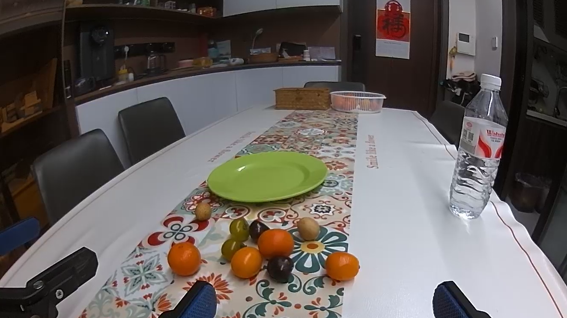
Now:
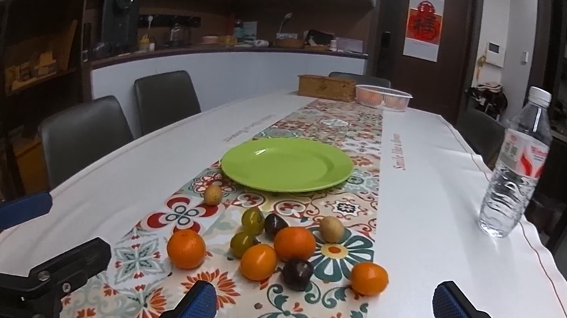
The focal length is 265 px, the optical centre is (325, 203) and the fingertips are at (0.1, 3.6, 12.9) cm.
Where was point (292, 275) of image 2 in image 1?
[275, 270]
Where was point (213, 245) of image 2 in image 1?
[207, 253]
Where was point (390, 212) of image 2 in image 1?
[363, 208]
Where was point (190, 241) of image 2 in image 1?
[186, 251]
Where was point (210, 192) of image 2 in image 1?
[200, 209]
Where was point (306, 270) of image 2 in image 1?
[287, 264]
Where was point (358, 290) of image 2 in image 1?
[334, 277]
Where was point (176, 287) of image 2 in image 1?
[178, 292]
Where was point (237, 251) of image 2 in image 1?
[227, 256]
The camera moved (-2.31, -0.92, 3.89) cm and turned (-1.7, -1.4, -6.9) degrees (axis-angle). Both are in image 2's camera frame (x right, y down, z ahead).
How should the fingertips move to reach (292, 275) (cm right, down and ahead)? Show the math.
Match in image 1: (275, 270)
Lens distortion: small
With the camera's turn undone = (275, 270) rotated by (1.7, 1.4, 6.9) degrees = (275, 255)
Disparity in y = 255 - 275 = -20 px
Pixels from centre = 255 - 203 = 52 px
Depth = (focal length · move down - pixels from centre · move ahead) / disparity = (265 · (-0.92) - 52 · 3.89) / (-20) = (-243.8 - 202.28) / (-20) = -446.08 / (-20) = 22.3 cm
Right of the camera ≈ -2.9 cm
Down from the camera ≈ 6.2 cm
Offset = (right, down, depth) - fingertips = (-2.9, 6.2, 22.3) - (0.1, 3.6, 12.9) = (-3.0, 2.6, 9.4) cm
Would the fingertips close on that exact spot? no
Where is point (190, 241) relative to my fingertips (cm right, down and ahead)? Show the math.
Match in image 1: (186, 251)
Lens distortion: noticeable, but triangulation still works here
With the camera's turn undone = (186, 251) rotated by (1.7, 1.4, 6.9) degrees = (190, 226)
Disparity in y = 226 - 241 = -15 px
Pixels from centre = 226 - 203 = 23 px
Depth = (focal length · move down - pixels from centre · move ahead) / disparity = (265 · (-0.92) - 23 · 3.89) / (-15) = (-243.8 - 89.47) / (-15) = -333.27 / (-15) = 22.2 cm
Right of the camera ≈ -12.5 cm
Down from the camera ≈ 3.6 cm
Offset = (right, down, depth) - fingertips = (-12.5, 3.6, 22.2) - (0.1, 3.6, 12.9) = (-12.6, 0.0, 9.3) cm
Would the fingertips close on that exact spot? no
